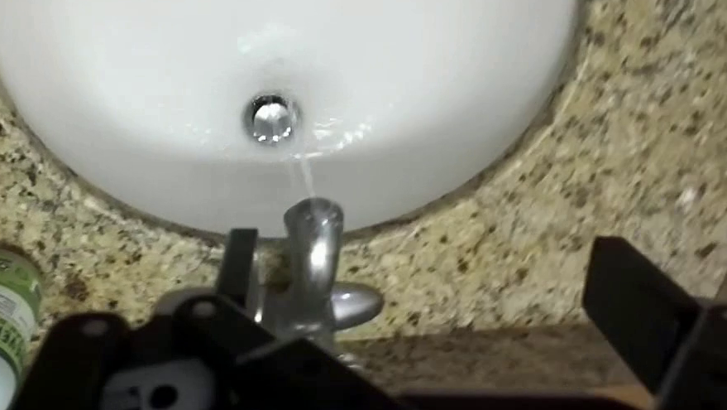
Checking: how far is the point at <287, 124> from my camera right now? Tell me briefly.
The depth is 44.8 centimetres.

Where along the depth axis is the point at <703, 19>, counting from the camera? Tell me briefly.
The point at <703, 19> sits about 48.3 centimetres away.

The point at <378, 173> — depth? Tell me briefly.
Its depth is about 49.2 centimetres.

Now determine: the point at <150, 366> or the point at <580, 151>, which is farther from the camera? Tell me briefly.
That would be the point at <580, 151>.

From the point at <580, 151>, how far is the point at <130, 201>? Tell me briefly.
About 36.7 centimetres.

